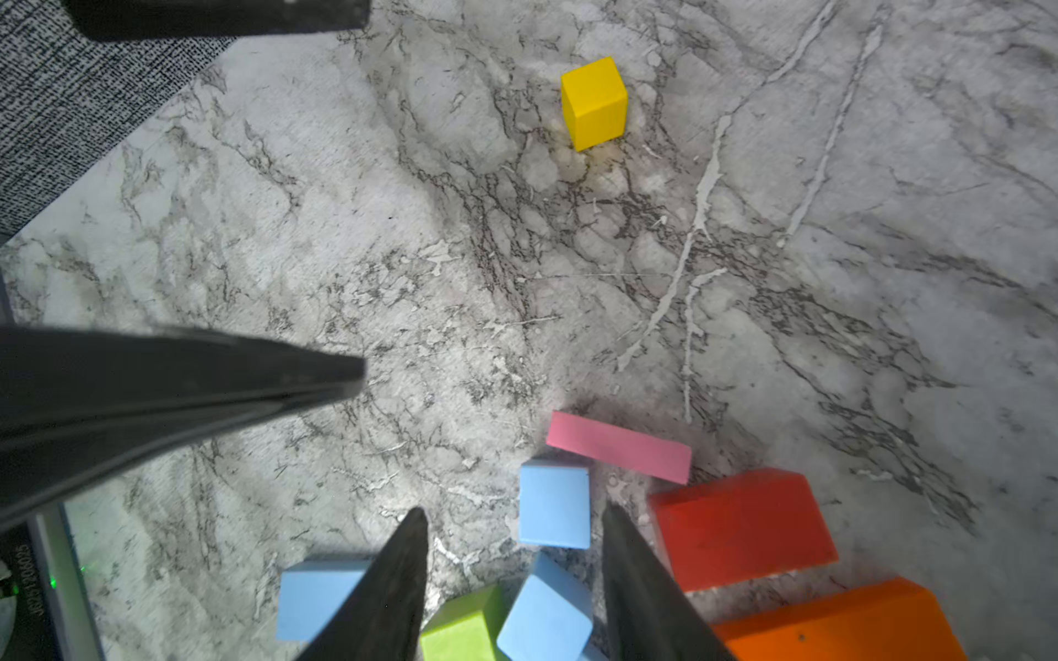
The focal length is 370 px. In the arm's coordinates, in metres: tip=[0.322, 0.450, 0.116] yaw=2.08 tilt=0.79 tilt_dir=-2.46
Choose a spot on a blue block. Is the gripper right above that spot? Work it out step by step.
Blue block: at (552, 501)
Where the gripper would land: (544, 497)
Error right in the image ≈ 0.003 m
Error up in the image ≈ -0.001 m
Image right, in the arm's axes = (cos(yaw), sin(yaw)) = (cos(2.08), sin(2.08)) = (-0.487, 0.873)
Image up, in the arm's axes = (-sin(yaw), cos(yaw)) = (-0.873, -0.487)
Move = error right * image right + error up * image up = 0.003 * (-0.487, 0.873) + (-0.001) * (-0.873, -0.487) = (-0.001, 0.003) m
New position = tip + move = (0.322, 0.450) + (-0.001, 0.003) = (0.321, 0.453) m
Length of the move = sqrt((-0.001)^2 + 0.003^2) = 0.003 m
Lined up (within 0.02 m)? 0.003 < 0.02, so yes
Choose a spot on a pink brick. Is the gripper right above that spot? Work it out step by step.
Pink brick: at (626, 448)
Where the gripper would land: (544, 497)
Error right in the image ≈ 0.036 m
Error up in the image ≈ 0.019 m
Image right, in the arm's axes = (cos(yaw), sin(yaw)) = (cos(2.08), sin(2.08)) = (-0.487, 0.873)
Image up, in the arm's axes = (-sin(yaw), cos(yaw)) = (-0.873, -0.487)
Move = error right * image right + error up * image up = 0.036 * (-0.487, 0.873) + 0.019 * (-0.873, -0.487) = (-0.034, 0.022) m
New position = tip + move = (0.322, 0.450) + (-0.034, 0.022) = (0.288, 0.472) m
Length of the move = sqrt((-0.034)^2 + 0.022^2) = 0.040 m
Lined up (within 0.02 m)? 0.040 >= 0.02, so no
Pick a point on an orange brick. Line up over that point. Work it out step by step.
Orange brick: at (879, 623)
Where the gripper would land: (544, 497)
Error right in the image ≈ 0.128 m
Error up in the image ≈ -0.040 m
Image right, in the arm's axes = (cos(yaw), sin(yaw)) = (cos(2.08), sin(2.08)) = (-0.487, 0.873)
Image up, in the arm's axes = (-sin(yaw), cos(yaw)) = (-0.873, -0.487)
Move = error right * image right + error up * image up = 0.128 * (-0.487, 0.873) + (-0.040) * (-0.873, -0.487) = (-0.027, 0.131) m
New position = tip + move = (0.322, 0.450) + (-0.027, 0.131) = (0.295, 0.581) m
Length of the move = sqrt((-0.027)^2 + 0.131^2) = 0.134 m
Lined up before the move (within 0.02 m)? 0.134 >= 0.02, so no
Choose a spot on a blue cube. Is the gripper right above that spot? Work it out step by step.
Blue cube: at (317, 584)
Where the gripper would land: (544, 497)
Error right in the image ≈ -0.116 m
Error up in the image ≈ -0.042 m
Image right, in the arm's axes = (cos(yaw), sin(yaw)) = (cos(2.08), sin(2.08)) = (-0.487, 0.873)
Image up, in the arm's axes = (-sin(yaw), cos(yaw)) = (-0.873, -0.487)
Move = error right * image right + error up * image up = -0.116 * (-0.487, 0.873) + (-0.042) * (-0.873, -0.487) = (0.093, -0.081) m
New position = tip + move = (0.322, 0.450) + (0.093, -0.081) = (0.415, 0.369) m
Length of the move = sqrt(0.093^2 + (-0.081)^2) = 0.123 m
Lined up (within 0.02 m)? 0.123 >= 0.02, so no
